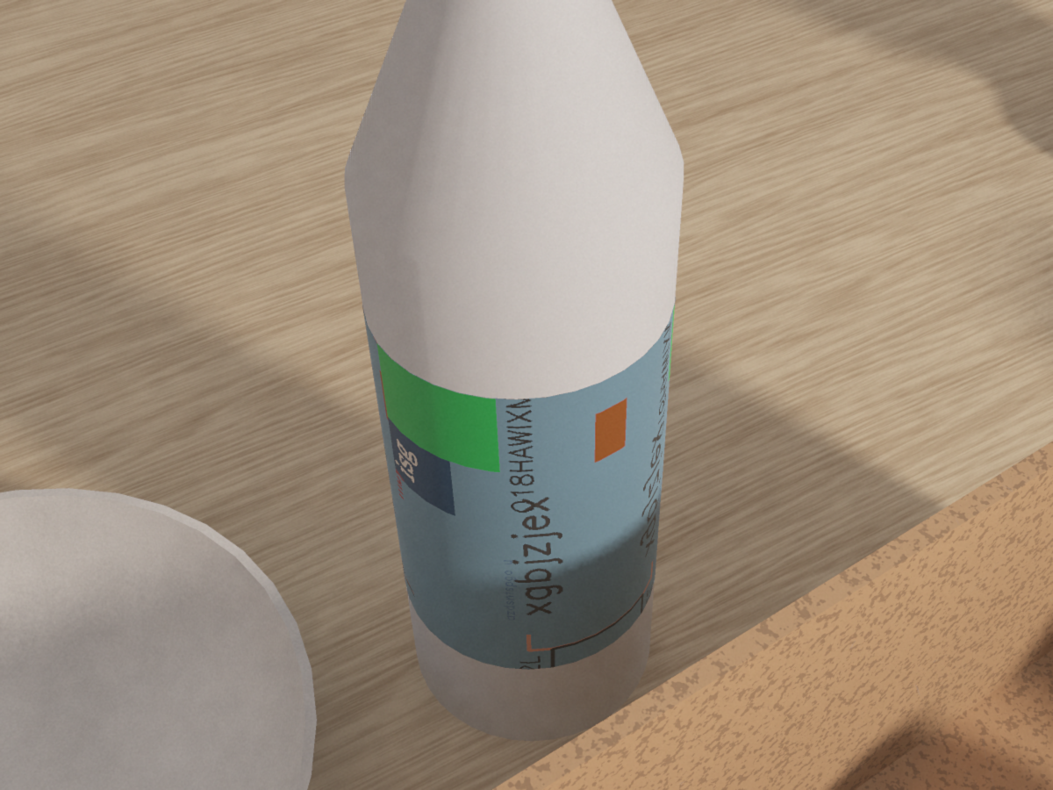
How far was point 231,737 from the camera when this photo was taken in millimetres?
390

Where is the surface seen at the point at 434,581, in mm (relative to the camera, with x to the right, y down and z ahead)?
(-25, 51, 359)

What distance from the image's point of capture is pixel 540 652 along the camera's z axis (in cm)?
36.7

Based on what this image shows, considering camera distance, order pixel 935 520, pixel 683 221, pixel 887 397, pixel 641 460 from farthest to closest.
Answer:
pixel 683 221 → pixel 887 397 → pixel 641 460 → pixel 935 520

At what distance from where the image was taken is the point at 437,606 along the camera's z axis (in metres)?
0.368

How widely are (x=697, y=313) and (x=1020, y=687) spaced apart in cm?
19.6

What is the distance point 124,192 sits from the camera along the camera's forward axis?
23.68 inches

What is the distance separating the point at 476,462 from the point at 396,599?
14.2 cm

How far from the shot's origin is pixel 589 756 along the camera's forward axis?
0.872 ft

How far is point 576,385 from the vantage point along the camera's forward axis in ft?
0.967

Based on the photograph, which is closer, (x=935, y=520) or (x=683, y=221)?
(x=935, y=520)

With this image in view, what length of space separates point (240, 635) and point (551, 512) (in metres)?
0.129

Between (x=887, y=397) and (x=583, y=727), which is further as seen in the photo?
(x=887, y=397)

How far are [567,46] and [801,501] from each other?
251 millimetres

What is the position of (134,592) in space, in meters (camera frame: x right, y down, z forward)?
(-0.125, 0.063, 0.420)

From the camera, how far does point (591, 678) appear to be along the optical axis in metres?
0.385

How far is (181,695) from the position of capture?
406mm

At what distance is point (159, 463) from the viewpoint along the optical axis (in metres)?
0.485

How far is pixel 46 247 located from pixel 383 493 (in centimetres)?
21.4

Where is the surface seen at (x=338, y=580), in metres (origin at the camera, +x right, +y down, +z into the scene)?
(-0.064, 0.063, 0.446)

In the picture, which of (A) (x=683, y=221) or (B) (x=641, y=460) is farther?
(A) (x=683, y=221)

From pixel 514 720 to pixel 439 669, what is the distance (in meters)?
0.027

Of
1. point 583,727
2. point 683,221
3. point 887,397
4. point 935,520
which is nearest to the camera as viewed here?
point 935,520
